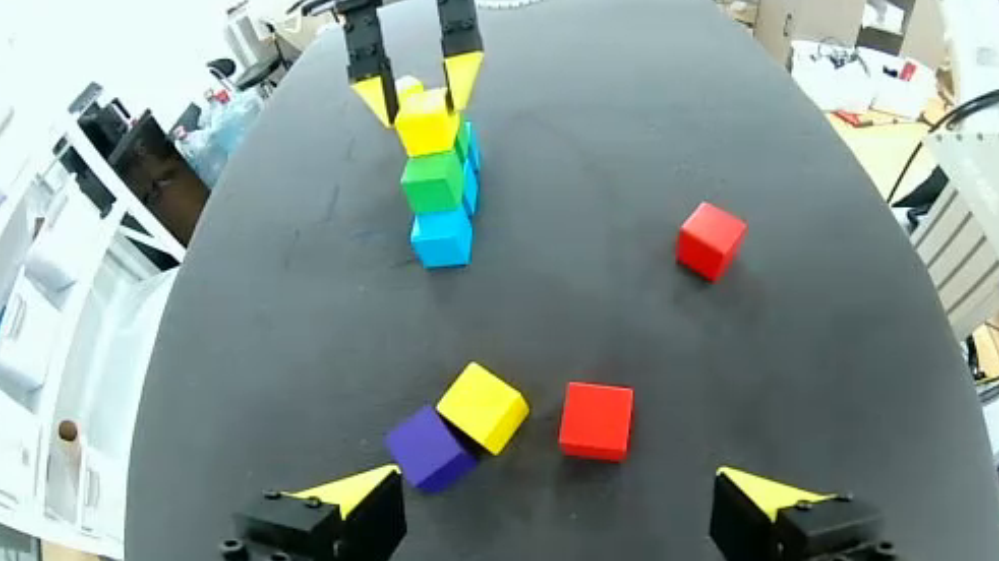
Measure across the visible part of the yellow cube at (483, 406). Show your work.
Physical size ≈ 3.0 cm
Endpoints: (464, 434), (501, 382)
Size in pixels = sqrt((501 - 464)^2 + (434 - 382)^2) = 64 px
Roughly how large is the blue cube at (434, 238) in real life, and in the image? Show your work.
Physical size ≈ 3.7 cm
Endpoints: (411, 241), (470, 235)
Size in pixels = sqrt((470 - 411)^2 + (241 - 235)^2) = 59 px
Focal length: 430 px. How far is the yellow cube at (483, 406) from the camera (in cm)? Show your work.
Distance = focal length * physical size / size in pixels = 430 * 3.0 / 64 = 20.2 cm
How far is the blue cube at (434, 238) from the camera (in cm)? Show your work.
Distance = focal length * physical size / size in pixels = 430 * 3.7 / 59 = 27.0 cm
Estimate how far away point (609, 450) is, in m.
0.18
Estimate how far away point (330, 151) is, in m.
0.37
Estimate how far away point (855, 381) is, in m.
0.21
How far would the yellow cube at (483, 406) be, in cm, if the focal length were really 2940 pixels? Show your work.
Distance = focal length * physical size / size in pixels = 2940 * 3.0 / 64 = 137.8 cm
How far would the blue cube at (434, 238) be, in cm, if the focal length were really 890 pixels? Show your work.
Distance = focal length * physical size / size in pixels = 890 * 3.7 / 59 = 55.8 cm
